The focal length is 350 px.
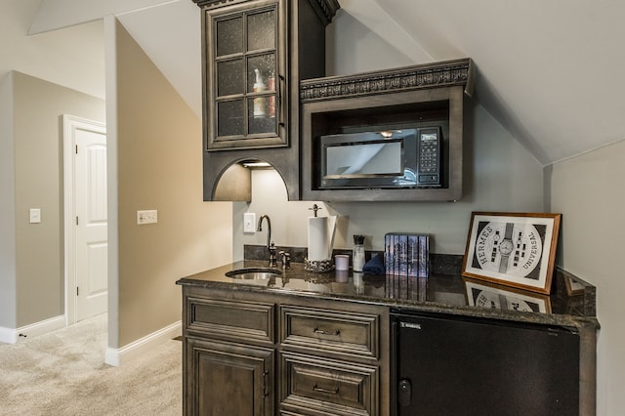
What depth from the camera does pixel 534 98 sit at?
4.19 ft

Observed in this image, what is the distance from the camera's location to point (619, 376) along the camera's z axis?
3.34ft

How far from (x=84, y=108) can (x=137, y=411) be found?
3152 millimetres

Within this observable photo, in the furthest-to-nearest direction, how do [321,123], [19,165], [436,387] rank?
[19,165]
[321,123]
[436,387]

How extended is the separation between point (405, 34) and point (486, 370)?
1.75 m

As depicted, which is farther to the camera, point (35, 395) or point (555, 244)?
point (35, 395)

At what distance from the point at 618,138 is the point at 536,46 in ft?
1.12

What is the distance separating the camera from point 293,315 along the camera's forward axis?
1.61 metres

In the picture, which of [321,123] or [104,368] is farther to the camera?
[104,368]

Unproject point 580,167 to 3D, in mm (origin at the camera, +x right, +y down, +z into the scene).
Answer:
(986, -149, 1301)

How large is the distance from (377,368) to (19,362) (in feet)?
9.66

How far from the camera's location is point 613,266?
1.05 metres

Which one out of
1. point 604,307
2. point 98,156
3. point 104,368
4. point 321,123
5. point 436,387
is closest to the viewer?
point 604,307

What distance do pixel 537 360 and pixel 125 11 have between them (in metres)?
3.35

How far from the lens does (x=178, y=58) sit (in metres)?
2.86

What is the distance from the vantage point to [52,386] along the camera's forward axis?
243 cm

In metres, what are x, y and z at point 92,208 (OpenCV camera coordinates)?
(-2.42, 0.01, 3.88)

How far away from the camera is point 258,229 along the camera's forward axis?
2.38 m

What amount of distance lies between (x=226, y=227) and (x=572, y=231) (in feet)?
11.1

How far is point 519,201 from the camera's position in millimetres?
1864

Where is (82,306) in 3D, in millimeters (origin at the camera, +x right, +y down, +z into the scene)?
(-2450, 1046, 3768)

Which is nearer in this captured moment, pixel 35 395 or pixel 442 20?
pixel 442 20

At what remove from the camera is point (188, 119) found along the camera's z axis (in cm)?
340
